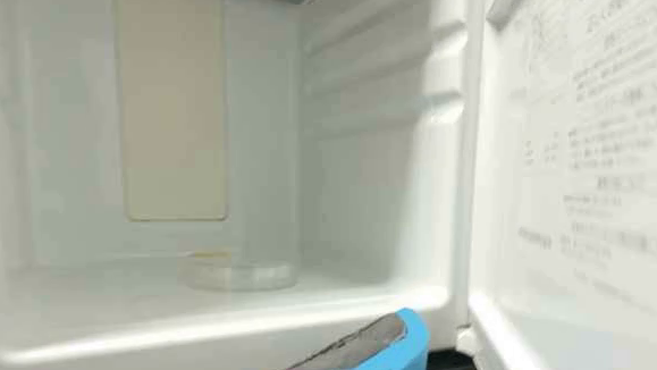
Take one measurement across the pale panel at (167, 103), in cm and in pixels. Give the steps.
True span ≈ 9.6 cm
Endpoints: (119, 105), (225, 101)
Span in pixels = √((225 - 119)² + (105 - 101)²) = 106 px
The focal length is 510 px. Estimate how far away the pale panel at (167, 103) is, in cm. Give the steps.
Distance = focal length · true span / span in pixels = 510 · 9.6 / 106 = 46.2 cm
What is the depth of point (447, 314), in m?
0.342
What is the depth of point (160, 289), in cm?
36.8
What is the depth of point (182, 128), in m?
0.496
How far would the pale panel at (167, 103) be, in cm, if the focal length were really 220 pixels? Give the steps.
Distance = focal length · true span / span in pixels = 220 · 9.6 / 106 = 19.9 cm
